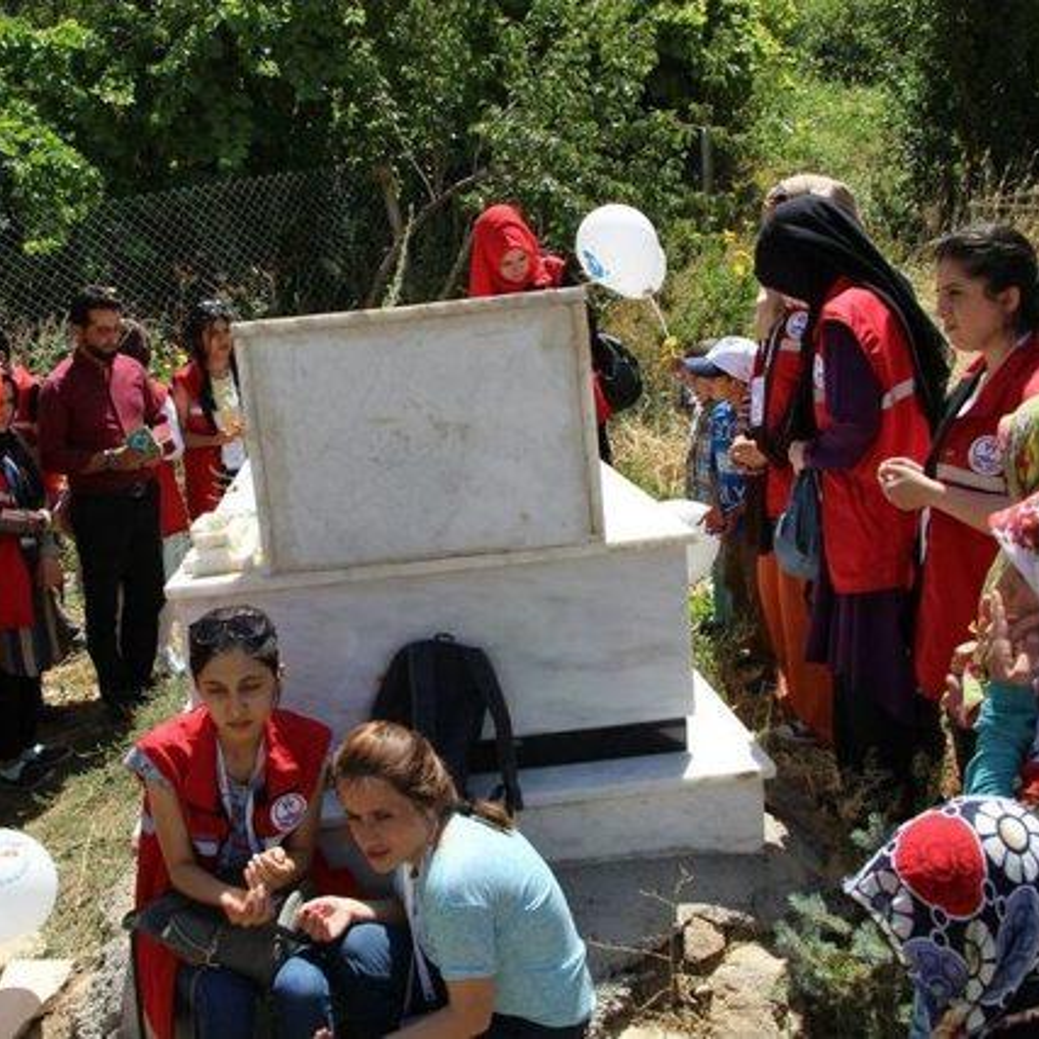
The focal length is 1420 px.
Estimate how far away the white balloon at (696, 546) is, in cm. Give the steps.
Edges: (675, 498), (703, 579)
Physical size ~ 32.7 cm
Size in the image = sqrt((703 - 675)**2 + (579 - 498)**2) = 86 px
Depth = focal length * physical size / size in the image = 1420 * 32.7 / 86 = 539.9 cm
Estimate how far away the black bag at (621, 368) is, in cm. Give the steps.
Edges: (603, 332), (629, 409)
Physical size ~ 34.7 cm
Size in the image = sqrt((629 - 603)**2 + (409 - 332)**2) = 81 px
Depth = focal length * physical size / size in the image = 1420 * 34.7 / 81 = 608.3 cm
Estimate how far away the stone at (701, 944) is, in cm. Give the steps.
Edges: (700, 917), (700, 972)
Physical size ~ 15.0 cm
Size in the image = 972 - 917 = 55 px
Depth = focal length * physical size / size in the image = 1420 * 15.0 / 55 = 387.3 cm
